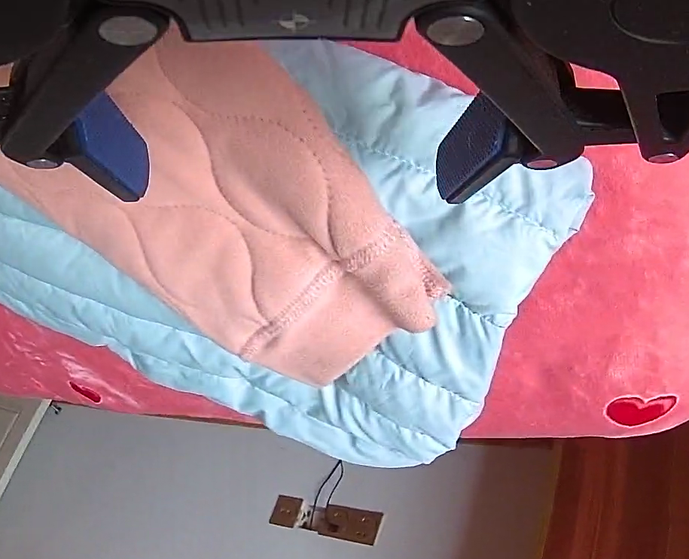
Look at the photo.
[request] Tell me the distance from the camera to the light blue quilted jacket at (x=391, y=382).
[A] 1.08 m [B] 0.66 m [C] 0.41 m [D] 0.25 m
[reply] D
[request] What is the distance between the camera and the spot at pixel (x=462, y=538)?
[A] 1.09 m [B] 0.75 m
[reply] A
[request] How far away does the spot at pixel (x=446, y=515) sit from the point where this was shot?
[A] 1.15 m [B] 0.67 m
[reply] A
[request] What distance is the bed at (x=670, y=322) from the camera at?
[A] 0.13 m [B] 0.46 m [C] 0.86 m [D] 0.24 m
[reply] D
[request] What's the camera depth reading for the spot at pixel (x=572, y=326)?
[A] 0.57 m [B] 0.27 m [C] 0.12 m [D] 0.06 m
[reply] B
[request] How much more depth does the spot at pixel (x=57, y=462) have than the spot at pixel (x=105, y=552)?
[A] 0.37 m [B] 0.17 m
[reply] A
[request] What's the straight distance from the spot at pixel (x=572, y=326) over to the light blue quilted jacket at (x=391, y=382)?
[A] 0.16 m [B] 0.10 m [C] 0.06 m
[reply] B
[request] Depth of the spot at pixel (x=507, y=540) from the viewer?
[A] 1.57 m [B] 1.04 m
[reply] B
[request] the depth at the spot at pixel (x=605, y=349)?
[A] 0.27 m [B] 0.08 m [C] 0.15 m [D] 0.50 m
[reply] A
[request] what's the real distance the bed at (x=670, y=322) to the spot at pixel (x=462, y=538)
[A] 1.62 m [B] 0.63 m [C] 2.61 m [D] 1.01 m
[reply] D
